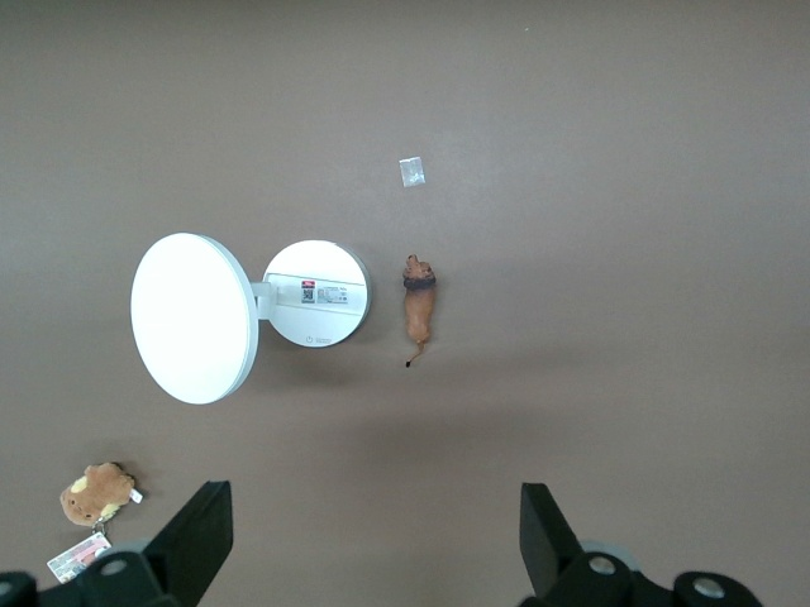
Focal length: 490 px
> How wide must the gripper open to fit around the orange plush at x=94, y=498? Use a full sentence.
The orange plush at x=94, y=498 is roughly 6 cm across.
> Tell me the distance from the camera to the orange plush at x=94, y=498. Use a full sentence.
The orange plush at x=94, y=498 is at a depth of 57 cm.
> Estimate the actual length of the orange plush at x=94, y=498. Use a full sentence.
The estimated length of the orange plush at x=94, y=498 is 8 cm.
